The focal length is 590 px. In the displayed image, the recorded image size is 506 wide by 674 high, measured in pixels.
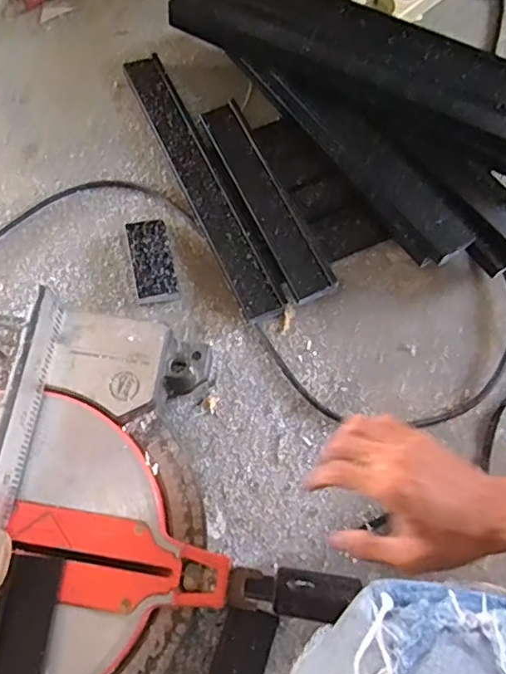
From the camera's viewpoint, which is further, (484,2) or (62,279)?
(484,2)

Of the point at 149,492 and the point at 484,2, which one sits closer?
the point at 149,492

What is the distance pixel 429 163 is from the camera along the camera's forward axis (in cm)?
65.0

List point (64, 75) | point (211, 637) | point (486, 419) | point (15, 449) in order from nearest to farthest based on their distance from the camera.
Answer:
point (15, 449)
point (211, 637)
point (486, 419)
point (64, 75)

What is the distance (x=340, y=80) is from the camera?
0.650 meters

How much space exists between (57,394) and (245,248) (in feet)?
0.833

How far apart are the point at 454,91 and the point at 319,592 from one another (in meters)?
0.520

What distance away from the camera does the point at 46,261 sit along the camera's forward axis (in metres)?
0.652

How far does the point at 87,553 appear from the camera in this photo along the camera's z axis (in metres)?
0.480

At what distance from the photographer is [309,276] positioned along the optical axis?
2.032 feet

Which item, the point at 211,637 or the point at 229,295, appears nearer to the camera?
the point at 211,637

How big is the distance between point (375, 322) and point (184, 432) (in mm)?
236

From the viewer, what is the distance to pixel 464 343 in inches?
24.87

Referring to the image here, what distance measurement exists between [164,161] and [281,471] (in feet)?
1.266

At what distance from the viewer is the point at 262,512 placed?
57.3cm

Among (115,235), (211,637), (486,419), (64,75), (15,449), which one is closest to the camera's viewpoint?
(15,449)

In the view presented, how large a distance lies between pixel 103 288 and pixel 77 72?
307 millimetres

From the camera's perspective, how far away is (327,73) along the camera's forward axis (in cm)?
65.2

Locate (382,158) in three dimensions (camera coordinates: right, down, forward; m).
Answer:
(0.139, -0.193, 0.650)

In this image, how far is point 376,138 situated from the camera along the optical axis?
657mm

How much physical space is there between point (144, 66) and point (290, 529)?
572mm

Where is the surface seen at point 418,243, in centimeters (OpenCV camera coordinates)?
(17.1, -9.7, 62.8)

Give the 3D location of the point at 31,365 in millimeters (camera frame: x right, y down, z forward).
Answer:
(-192, 25, 497)
